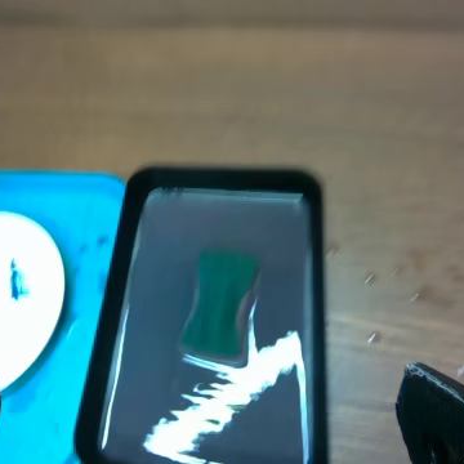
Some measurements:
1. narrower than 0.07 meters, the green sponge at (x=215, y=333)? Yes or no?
Yes.
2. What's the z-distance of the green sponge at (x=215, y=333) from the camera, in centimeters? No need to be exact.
36 centimeters.
